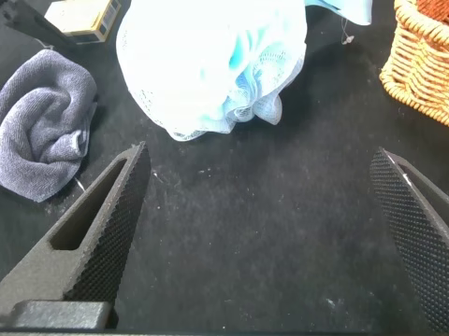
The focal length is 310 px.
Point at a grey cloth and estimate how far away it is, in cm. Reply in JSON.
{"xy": [35, 139], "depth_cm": 26.2}
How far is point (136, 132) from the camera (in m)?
0.279
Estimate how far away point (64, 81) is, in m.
0.278
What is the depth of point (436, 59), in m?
0.174
